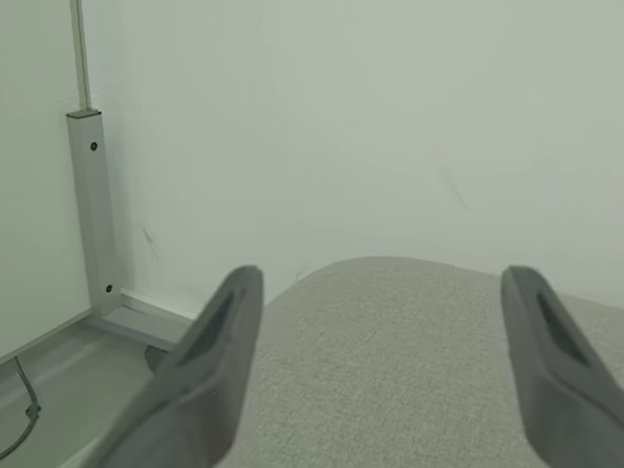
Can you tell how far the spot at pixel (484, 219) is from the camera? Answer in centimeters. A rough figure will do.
That's 62 cm.
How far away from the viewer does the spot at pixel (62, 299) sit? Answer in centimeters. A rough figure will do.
Maybe 83 cm.
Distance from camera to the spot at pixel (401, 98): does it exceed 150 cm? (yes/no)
no
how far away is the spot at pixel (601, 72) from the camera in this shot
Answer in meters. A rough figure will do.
It's 0.52 m away.
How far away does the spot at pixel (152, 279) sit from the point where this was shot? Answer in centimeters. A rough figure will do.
The camera is 90 cm from the spot at pixel (152, 279).
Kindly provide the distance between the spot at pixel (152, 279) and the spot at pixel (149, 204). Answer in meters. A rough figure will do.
Just about 0.11 m.
